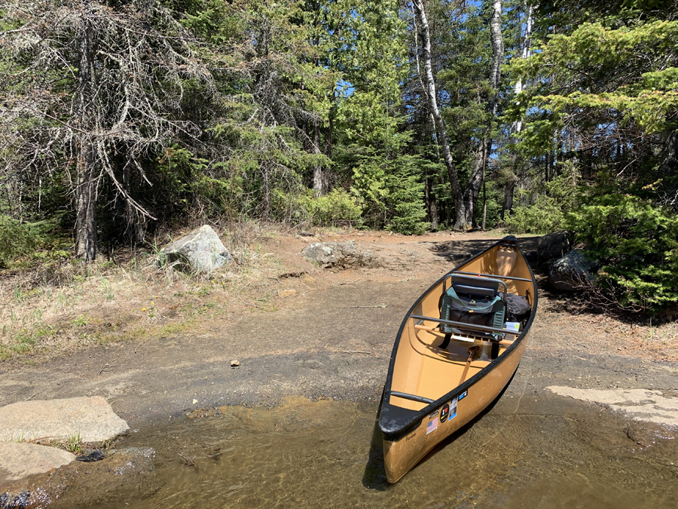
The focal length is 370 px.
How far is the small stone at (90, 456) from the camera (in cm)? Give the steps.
Opposite edges: (76, 460), (103, 453)
Real size ≈ 28.5 cm
Apparent size = √((103 − 76)² + (460 − 453)²) = 28 px
Depth = focal length × real size ÷ apparent size = 370 × 28.5 ÷ 28 = 376.6 cm
